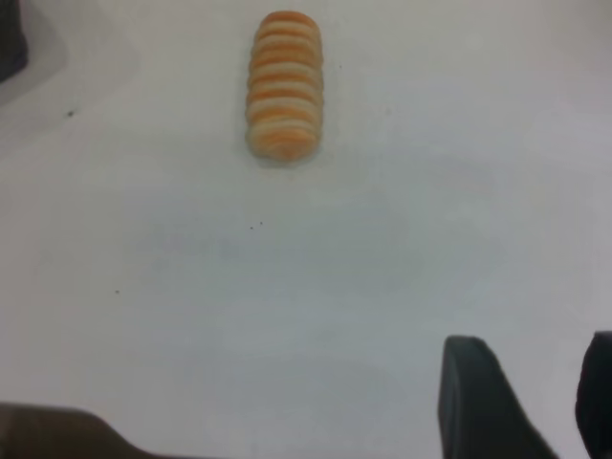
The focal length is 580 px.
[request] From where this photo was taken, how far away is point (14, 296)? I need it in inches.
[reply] That's 17.2 inches.
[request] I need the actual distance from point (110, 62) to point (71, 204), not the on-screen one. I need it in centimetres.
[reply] Best guess: 14.7 centimetres.
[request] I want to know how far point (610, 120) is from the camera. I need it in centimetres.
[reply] 52.5 centimetres or so.
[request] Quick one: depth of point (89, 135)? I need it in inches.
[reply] 19.7 inches, roughly.
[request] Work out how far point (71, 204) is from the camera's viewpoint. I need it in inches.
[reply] Somewhere near 18.6 inches.
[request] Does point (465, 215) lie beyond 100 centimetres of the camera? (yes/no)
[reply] No
